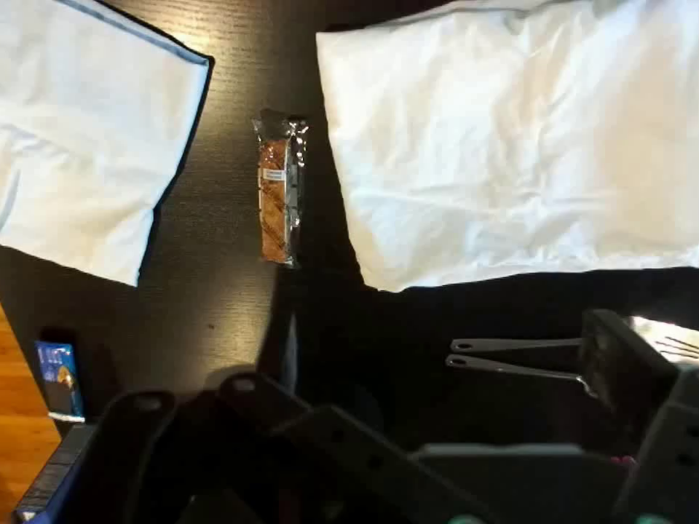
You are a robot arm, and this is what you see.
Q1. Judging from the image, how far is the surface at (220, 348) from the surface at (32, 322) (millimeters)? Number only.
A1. 239

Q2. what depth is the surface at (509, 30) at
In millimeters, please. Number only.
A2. 434

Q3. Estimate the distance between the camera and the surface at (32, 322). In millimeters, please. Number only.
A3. 658

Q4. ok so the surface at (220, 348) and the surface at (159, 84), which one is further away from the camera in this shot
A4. surface at (220, 348)

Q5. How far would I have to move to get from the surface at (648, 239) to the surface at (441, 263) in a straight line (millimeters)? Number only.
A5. 191

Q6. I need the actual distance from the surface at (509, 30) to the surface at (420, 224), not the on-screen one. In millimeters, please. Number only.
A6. 186

